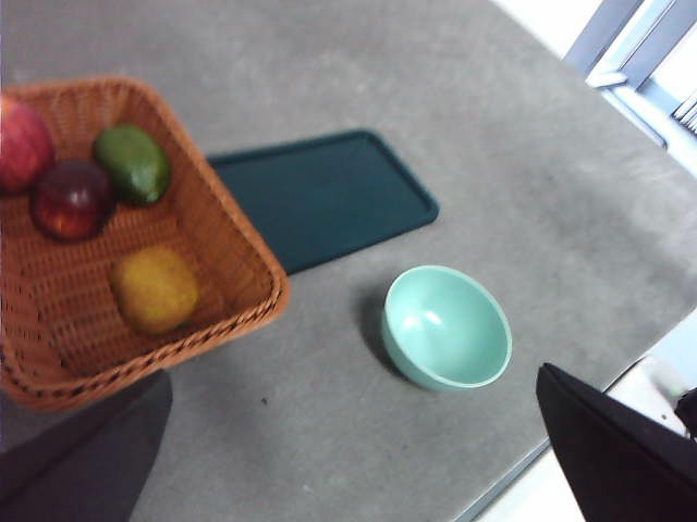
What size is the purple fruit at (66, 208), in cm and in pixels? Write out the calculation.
Physical size ~ 6.4 cm
Opposite edges: (47, 234), (98, 167)
Size in pixels = sqrt((98 - 47)**2 + (234 - 167)**2) = 84 px
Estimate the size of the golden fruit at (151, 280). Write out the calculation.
Physical size ~ 6.4 cm
Opposite edges: (137, 252), (175, 327)
Size in pixels = sqrt((175 - 137)**2 + (327 - 252)**2) = 84 px
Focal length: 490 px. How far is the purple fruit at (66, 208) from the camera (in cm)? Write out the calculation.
Depth = focal length * physical size / size in pixels = 490 * 6.4 / 84 = 37.3 cm
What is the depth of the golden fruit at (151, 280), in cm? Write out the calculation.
Depth = focal length * physical size / size in pixels = 490 * 6.4 / 84 = 37.3 cm
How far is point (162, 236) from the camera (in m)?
0.444
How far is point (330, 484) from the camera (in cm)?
37.3
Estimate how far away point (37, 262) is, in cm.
39.1
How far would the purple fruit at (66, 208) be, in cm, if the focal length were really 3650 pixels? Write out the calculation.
Depth = focal length * physical size / size in pixels = 3650 * 6.4 / 84 = 278.1 cm
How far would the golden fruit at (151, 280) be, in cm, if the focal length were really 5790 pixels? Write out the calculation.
Depth = focal length * physical size / size in pixels = 5790 * 6.4 / 84 = 441.1 cm
